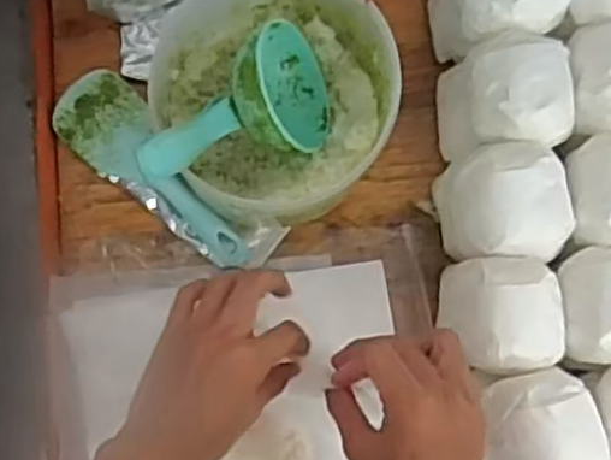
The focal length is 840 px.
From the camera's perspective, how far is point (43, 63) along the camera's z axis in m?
0.677

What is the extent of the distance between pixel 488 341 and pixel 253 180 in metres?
0.206

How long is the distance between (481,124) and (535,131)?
0.038 metres

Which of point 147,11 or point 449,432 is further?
point 147,11

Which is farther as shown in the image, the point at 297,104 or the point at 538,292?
the point at 297,104

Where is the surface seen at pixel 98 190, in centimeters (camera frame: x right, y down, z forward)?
(-17.0, -3.2, 67.8)

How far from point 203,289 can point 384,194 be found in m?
0.199

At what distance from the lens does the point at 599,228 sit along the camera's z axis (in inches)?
24.08

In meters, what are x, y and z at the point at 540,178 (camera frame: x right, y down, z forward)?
(0.154, -0.032, 0.603)

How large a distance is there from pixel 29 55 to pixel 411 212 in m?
0.323

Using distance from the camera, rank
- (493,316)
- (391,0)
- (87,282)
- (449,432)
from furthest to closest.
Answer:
(391,0)
(87,282)
(493,316)
(449,432)

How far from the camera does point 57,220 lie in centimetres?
66.5

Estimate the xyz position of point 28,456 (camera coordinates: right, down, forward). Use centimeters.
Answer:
(-20.4, 16.8, 59.0)

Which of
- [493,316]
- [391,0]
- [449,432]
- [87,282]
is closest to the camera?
[449,432]

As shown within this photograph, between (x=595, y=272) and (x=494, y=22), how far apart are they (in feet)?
0.617

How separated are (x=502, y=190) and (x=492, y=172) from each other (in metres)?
0.014

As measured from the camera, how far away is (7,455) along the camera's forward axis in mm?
586

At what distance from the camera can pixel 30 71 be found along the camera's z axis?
646mm

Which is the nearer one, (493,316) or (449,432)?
(449,432)

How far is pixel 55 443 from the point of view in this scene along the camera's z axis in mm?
597

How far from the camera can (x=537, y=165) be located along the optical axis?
60.1 cm

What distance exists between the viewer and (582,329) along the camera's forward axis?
600mm

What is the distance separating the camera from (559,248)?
620mm
